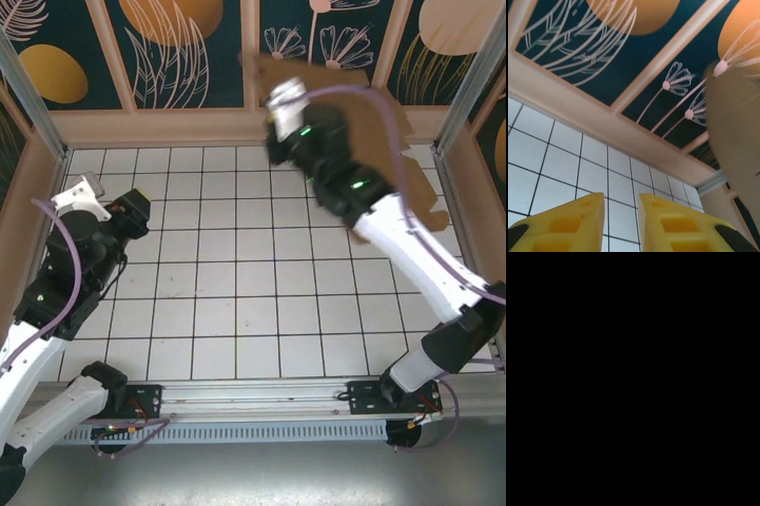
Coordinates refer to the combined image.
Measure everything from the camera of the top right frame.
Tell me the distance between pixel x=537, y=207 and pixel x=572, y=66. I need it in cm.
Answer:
36 centimeters or so.
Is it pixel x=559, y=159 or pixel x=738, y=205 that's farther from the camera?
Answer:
Pixel x=738, y=205 is farther.
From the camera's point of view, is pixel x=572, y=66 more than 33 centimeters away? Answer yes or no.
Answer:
Yes
